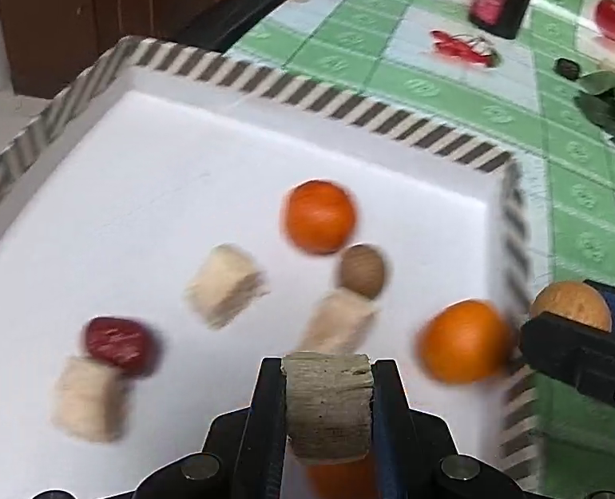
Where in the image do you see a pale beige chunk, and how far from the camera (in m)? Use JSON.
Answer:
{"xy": [329, 406], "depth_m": 0.113}

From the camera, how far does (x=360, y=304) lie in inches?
7.00

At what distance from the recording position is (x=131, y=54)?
9.73 inches

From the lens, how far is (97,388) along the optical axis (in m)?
0.141

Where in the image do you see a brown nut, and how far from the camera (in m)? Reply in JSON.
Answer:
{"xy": [361, 270], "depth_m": 0.195}

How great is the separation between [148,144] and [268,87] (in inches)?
2.73

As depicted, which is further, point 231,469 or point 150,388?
point 150,388

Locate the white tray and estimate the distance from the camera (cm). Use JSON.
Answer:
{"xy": [171, 153], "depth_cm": 24.2}

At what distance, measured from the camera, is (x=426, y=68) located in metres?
0.361

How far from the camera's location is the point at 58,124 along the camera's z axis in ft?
0.683

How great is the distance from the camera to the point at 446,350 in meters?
0.171

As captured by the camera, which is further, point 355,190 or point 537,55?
point 537,55

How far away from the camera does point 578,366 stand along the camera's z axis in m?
0.116

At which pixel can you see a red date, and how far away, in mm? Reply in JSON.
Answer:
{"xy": [119, 341], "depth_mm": 159}

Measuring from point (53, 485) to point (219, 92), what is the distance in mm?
206

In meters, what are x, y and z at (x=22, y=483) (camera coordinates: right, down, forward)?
(-0.097, 0.078, 0.133)

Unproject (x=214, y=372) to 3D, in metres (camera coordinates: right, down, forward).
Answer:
(-0.034, 0.045, 0.175)

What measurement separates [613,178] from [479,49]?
18.0cm

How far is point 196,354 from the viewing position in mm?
178

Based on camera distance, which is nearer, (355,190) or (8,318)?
(8,318)

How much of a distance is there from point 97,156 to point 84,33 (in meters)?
1.314
